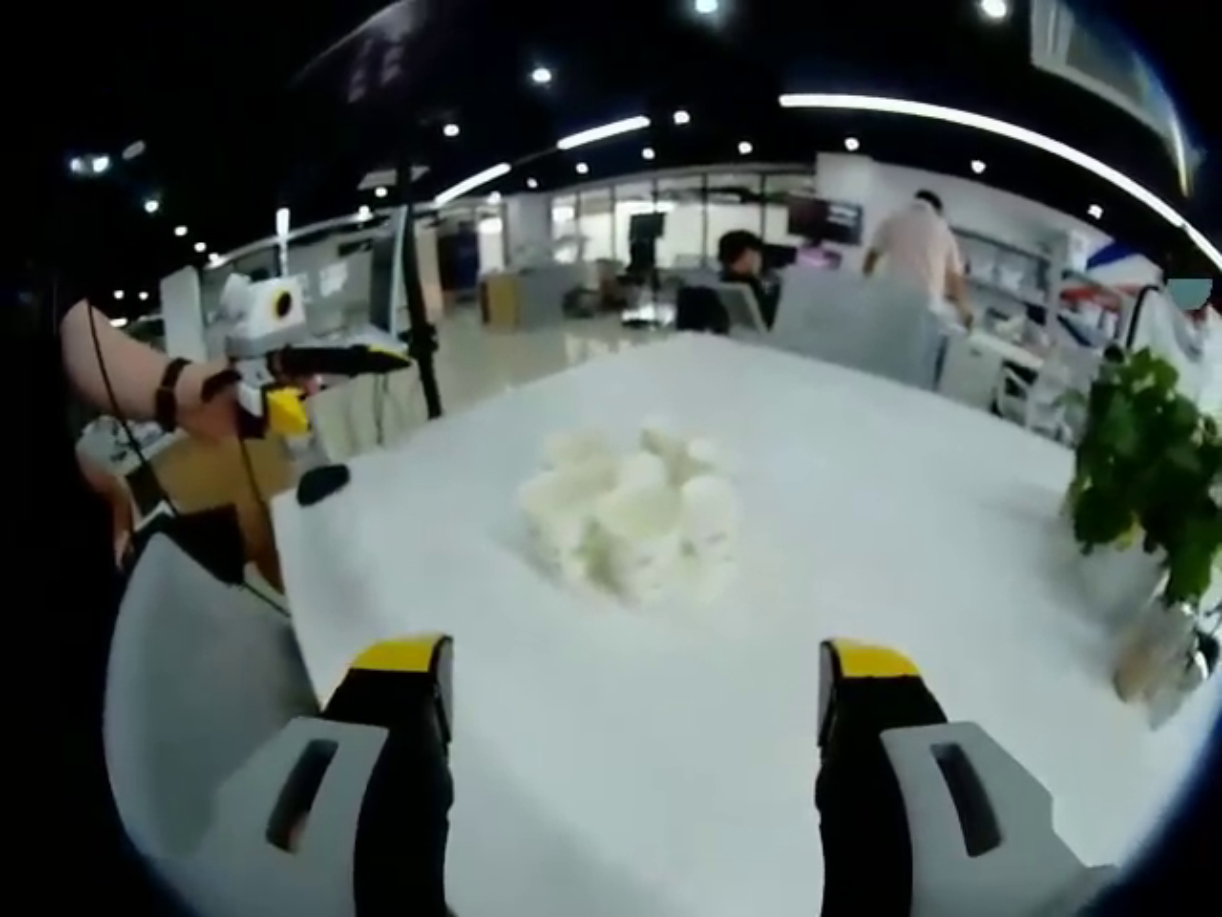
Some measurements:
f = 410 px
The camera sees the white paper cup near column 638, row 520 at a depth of 31.3 centimetres.
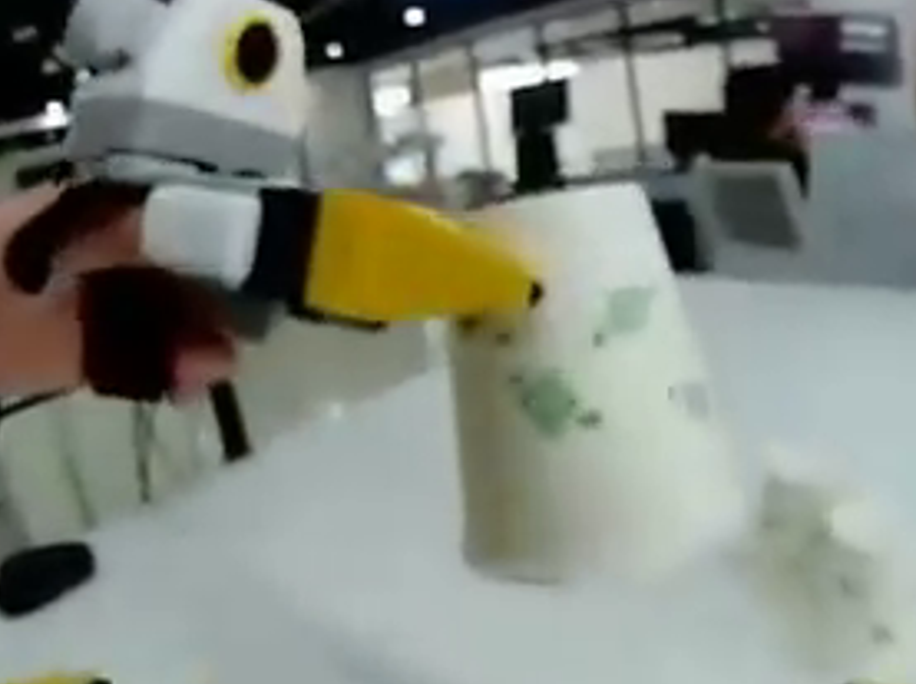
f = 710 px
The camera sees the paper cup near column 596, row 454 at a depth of 14.7 centimetres.
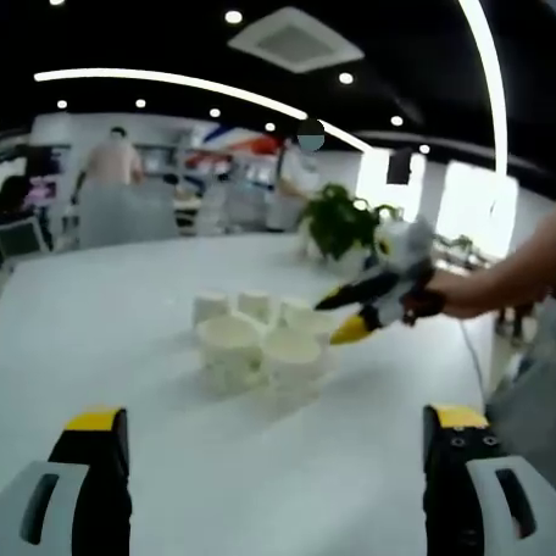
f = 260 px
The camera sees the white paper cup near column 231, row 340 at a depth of 29.5 centimetres.
